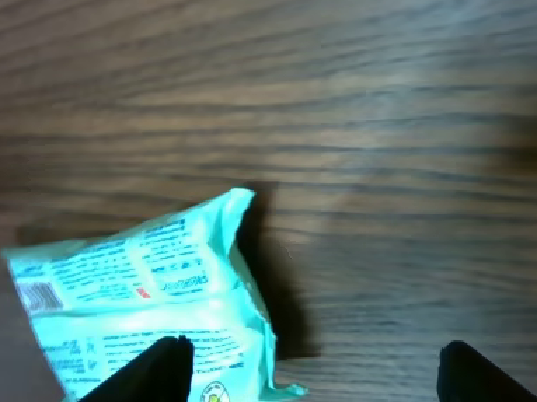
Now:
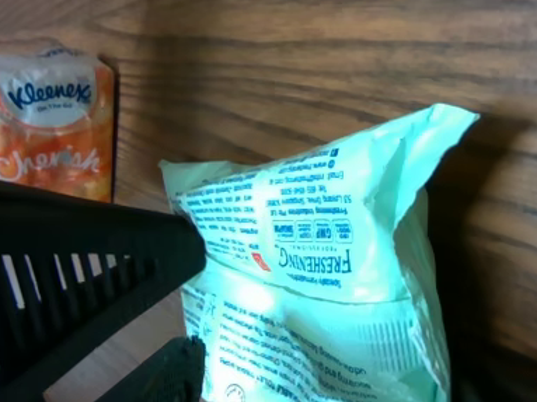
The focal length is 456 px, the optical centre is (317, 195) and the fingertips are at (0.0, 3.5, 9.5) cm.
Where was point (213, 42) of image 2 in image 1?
[40, 138]
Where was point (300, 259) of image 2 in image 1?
[175, 283]
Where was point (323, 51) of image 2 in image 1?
[140, 139]
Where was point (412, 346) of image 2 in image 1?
[248, 308]
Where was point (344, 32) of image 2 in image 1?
[153, 126]
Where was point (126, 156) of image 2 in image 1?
out of view
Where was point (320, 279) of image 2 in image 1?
[190, 290]
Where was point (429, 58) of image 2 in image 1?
[210, 138]
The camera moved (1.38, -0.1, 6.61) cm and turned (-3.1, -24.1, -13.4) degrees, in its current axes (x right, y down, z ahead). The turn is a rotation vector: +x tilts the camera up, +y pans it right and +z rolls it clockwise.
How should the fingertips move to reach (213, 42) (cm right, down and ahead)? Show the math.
Match in image 1: (40, 138)
Lens distortion: small
Without the rotation = (40, 138) rotated by (3.1, 24.1, 13.4) degrees = (277, 88)
Shift in x = 277 − 213 = 64 px
Pixels from centre = 277 − 317 = -40 px
Depth = (focal length × move right − pixels from centre × move ahead) ÷ shift = (456 × 1.38 − (-40) × 6.61) ÷ 64 = (629.28 − (-264.4)) ÷ 64 = 893.68 ÷ 64 = 14.0 cm
Right of the camera = (x − centre x) × depth ÷ focal length = (213 − 317) × 14.0 ÷ 456 = -3.2 cm
Down from the camera = (y − centre y) × depth ÷ focal length = (42 − 195) × 14.0 ÷ 456 = -4.7 cm
Offset = (right, down, depth) − fingertips = (-3.2, -4.7, 14.0) − (0.0, 3.5, 9.5) = (-3.2, -8.2, 4.5) cm
If I closed now, would that point be between the fingertips? no
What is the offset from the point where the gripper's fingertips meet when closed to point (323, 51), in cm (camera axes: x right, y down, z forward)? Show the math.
Match in image 1: (140, 139)
Lens distortion: small
Without the rotation = (140, 139) rotated by (3.1, 24.1, 13.4) degrees = (357, 102)
Shift in y = 102 − 51 = 51 px
Pixels from centre = 102 − 195 = -93 px
Depth = (focal length × move down − pixels from centre × move ahead) ÷ shift = (456 × (-0.1) − (-93) × 6.61) ÷ 51 = (-45.6 − (-614.73)) ÷ 51 = 569.13 ÷ 51 = 11.2 cm
Right of the camera = (x − centre x) × depth ÷ focal length = (323 − 317) × 11.2 ÷ 456 = 0.1 cm
Down from the camera = (y − centre y) × depth ÷ focal length = (51 − 195) × 11.2 ÷ 456 = -3.5 cm
Offset = (right, down, depth) − fingertips = (0.1, -3.5, 11.2) − (0.0, 3.5, 9.5) = (0.1, -7.0, 1.7) cm
If I closed now, would that point be between the fingertips? no
